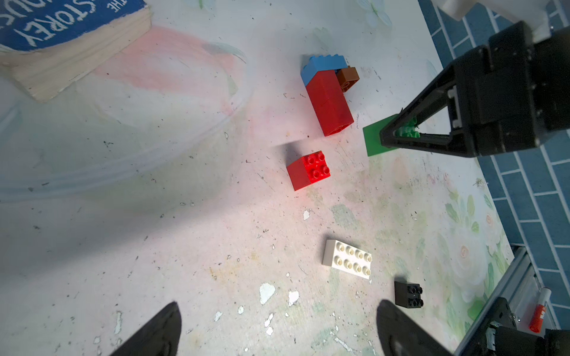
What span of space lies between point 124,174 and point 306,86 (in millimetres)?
252

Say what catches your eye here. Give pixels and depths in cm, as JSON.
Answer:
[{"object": "green brick", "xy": [373, 141], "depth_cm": 22.2}, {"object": "loose red square brick", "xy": [310, 169], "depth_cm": 22.9}]

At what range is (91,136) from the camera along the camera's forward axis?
181mm

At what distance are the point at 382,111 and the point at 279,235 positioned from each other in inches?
11.53

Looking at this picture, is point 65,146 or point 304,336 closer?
point 65,146

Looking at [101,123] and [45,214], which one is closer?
[45,214]

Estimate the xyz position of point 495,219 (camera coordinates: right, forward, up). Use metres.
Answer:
(0.534, 0.491, -0.065)

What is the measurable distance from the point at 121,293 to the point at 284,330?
6.43 inches

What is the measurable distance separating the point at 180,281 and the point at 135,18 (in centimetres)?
24.3

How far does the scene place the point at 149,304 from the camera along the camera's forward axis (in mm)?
178

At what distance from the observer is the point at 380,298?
0.29 metres

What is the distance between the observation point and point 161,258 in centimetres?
18.8

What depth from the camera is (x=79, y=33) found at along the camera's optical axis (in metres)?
0.16

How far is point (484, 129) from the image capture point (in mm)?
134

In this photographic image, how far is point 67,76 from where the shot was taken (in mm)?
172

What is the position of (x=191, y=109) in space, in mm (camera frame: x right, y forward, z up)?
(-97, 223, 84)

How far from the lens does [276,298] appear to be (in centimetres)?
22.6

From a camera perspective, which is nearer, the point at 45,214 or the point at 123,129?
the point at 45,214
